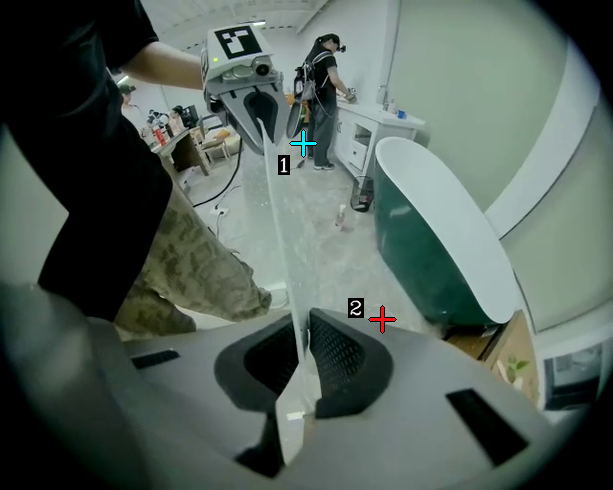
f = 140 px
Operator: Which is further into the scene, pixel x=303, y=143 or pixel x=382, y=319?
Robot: Pixel x=303, y=143
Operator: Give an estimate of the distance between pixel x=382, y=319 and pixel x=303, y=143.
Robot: 2.60 meters
